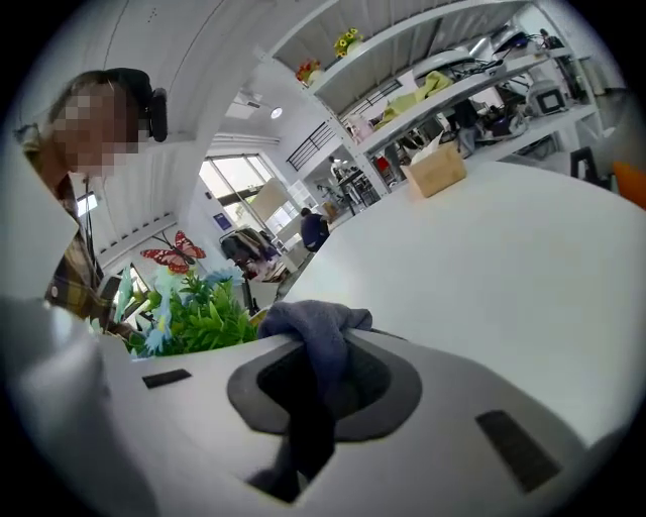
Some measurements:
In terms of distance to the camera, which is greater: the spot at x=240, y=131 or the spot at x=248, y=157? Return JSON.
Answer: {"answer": "spot at x=248, y=157"}
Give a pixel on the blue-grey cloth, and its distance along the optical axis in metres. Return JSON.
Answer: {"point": [315, 332], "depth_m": 0.08}
